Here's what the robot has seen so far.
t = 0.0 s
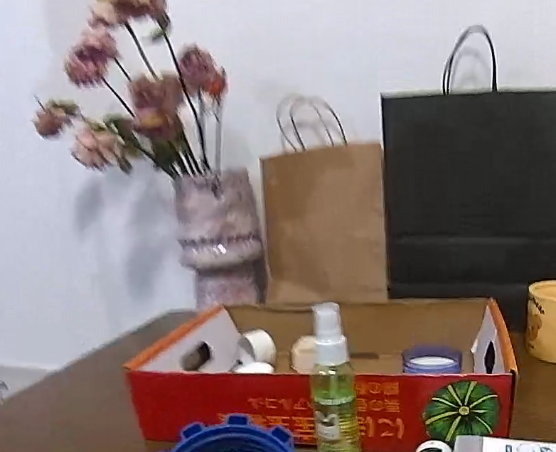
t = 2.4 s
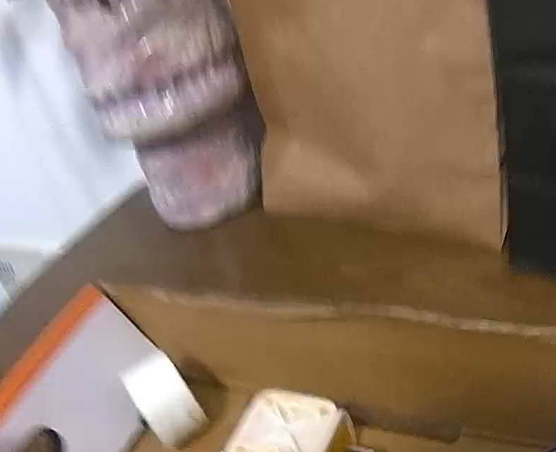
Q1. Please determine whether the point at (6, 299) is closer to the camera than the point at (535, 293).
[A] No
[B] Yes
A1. [A]

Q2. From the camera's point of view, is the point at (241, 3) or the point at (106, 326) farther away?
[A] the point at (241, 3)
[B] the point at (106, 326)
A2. [A]

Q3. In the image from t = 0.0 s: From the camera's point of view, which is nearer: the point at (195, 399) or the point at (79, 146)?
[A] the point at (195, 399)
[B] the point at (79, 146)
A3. [A]

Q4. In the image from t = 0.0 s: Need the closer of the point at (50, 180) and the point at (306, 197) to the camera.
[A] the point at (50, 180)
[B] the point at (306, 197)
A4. [B]

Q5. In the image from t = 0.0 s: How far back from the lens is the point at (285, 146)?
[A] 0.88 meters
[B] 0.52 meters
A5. [A]

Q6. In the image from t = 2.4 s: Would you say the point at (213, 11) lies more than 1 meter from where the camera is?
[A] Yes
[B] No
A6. [B]

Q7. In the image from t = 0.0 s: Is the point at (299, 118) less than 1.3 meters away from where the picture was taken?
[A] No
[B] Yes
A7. [B]

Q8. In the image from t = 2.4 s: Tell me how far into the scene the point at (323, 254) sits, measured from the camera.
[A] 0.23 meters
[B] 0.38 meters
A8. [B]

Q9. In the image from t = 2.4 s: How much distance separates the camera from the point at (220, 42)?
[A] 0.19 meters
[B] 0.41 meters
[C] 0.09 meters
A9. [B]

